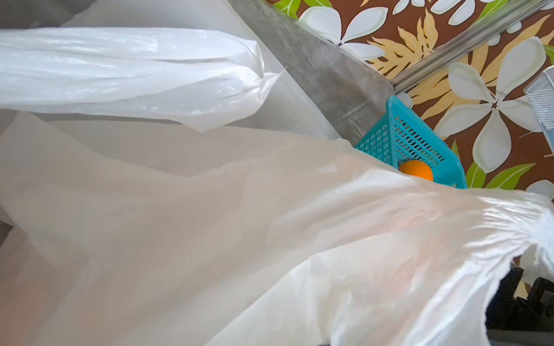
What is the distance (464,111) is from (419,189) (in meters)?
0.650

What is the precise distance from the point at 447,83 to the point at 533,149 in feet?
0.794

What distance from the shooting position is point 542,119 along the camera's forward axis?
1.478 feet

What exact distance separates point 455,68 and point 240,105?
688 mm

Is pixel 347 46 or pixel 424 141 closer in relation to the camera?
pixel 424 141

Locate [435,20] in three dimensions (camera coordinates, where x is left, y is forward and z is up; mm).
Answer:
(-329, 622, 295)

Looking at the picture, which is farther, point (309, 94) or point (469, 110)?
point (469, 110)

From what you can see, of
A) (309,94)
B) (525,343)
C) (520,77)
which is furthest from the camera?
(520,77)

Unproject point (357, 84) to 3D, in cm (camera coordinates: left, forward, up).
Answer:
(-16.7, 63.0, 16.7)

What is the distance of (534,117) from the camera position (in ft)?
1.804

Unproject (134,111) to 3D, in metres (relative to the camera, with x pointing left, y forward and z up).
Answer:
(0.067, 0.169, 0.027)

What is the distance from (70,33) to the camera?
14.7cm

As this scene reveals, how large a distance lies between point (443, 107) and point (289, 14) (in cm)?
40.5

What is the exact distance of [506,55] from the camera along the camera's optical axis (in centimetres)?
60.6

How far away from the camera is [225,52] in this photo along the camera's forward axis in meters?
0.188

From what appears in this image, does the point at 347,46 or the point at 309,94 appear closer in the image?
the point at 309,94

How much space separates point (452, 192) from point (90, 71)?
0.167m

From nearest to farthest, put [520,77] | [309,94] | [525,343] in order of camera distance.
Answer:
[525,343], [309,94], [520,77]

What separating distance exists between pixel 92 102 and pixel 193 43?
0.054 meters

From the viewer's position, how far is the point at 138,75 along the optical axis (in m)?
0.163

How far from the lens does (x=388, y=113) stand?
1.468 feet

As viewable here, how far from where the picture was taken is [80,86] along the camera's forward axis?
0.151 m

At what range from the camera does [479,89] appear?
25.24 inches
